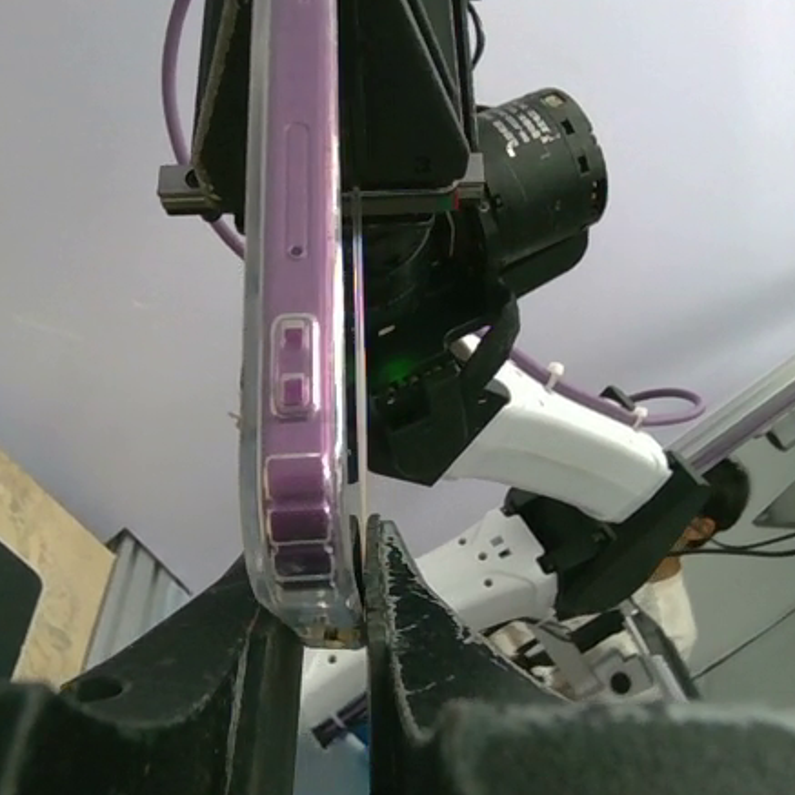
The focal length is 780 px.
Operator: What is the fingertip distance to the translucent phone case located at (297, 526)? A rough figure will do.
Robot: 7 cm
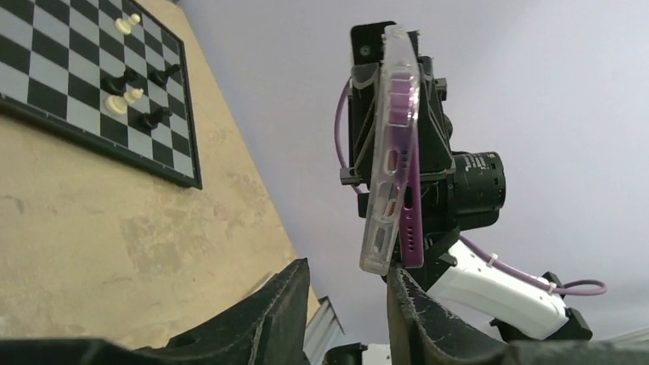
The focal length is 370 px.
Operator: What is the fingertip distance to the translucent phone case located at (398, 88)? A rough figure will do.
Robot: 7 cm
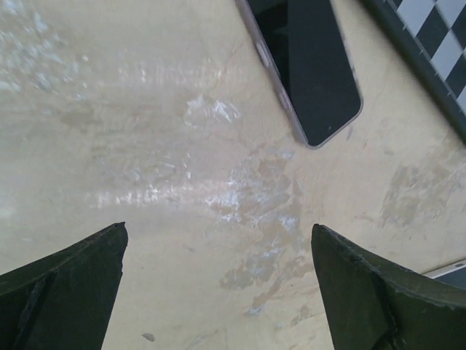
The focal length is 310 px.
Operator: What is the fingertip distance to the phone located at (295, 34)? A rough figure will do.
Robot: 17 cm
